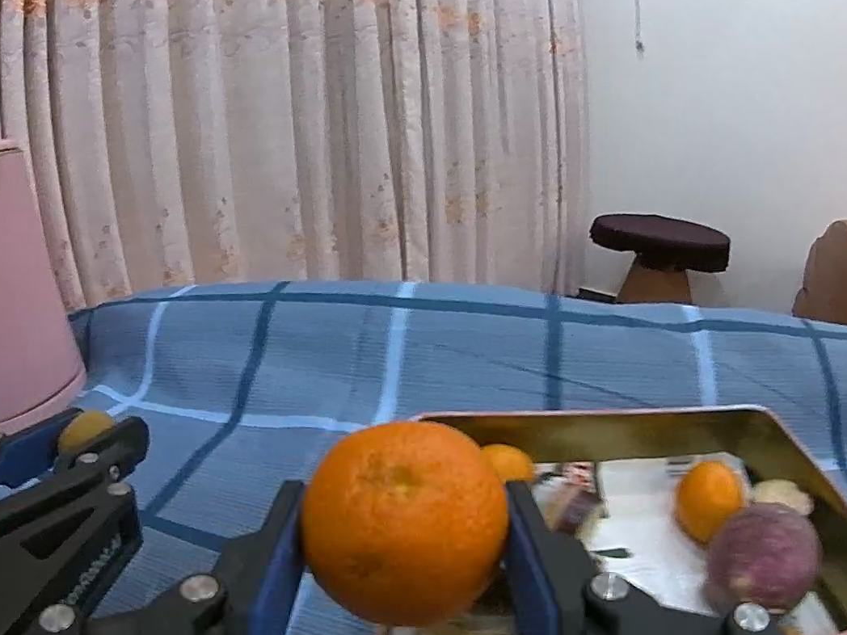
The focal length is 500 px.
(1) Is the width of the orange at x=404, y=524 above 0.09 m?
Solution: no
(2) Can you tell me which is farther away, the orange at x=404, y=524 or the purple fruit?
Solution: the purple fruit
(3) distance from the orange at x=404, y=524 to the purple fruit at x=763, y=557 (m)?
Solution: about 0.15 m
